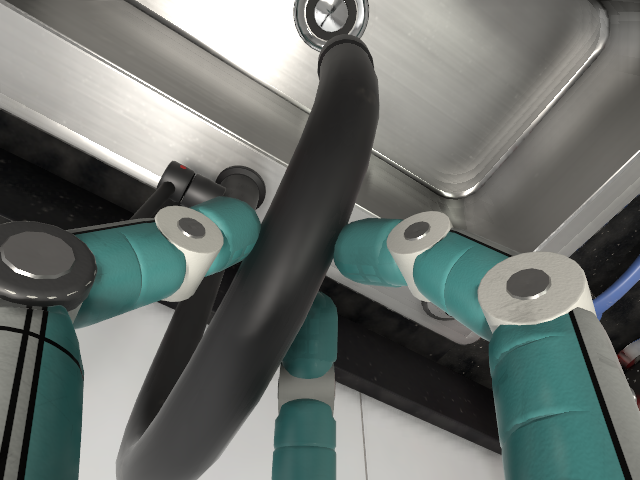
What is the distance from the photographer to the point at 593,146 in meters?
0.505

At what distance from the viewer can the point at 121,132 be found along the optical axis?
44.6cm

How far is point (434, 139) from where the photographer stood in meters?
0.622

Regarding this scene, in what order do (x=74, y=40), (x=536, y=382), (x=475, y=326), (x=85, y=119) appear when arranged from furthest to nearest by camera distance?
1. (x=85, y=119)
2. (x=74, y=40)
3. (x=475, y=326)
4. (x=536, y=382)

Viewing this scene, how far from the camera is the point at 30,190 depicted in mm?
435

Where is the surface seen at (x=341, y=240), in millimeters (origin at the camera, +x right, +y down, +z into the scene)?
(6, 0, 122)

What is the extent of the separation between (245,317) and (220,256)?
0.018 meters

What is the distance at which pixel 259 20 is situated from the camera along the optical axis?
548mm

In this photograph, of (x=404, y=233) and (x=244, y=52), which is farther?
(x=244, y=52)

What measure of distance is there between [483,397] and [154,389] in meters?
0.500

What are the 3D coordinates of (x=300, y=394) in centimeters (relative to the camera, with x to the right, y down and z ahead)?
(-0.6, 4.4, 12.9)

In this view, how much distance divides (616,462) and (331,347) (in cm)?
8.8

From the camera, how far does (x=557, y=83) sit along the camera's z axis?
0.581m

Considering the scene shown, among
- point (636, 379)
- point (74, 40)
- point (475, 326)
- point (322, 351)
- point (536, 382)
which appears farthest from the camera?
point (636, 379)

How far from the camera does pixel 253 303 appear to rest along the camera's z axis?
0.115 metres

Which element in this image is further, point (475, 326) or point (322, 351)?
point (322, 351)

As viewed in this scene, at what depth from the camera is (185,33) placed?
55.6cm

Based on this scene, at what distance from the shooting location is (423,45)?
560 millimetres

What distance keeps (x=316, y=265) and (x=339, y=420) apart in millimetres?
385

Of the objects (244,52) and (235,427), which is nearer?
(235,427)

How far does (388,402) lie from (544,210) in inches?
11.35

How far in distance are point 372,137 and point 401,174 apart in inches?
20.09

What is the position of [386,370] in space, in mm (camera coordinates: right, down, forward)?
(79, 154, 532)
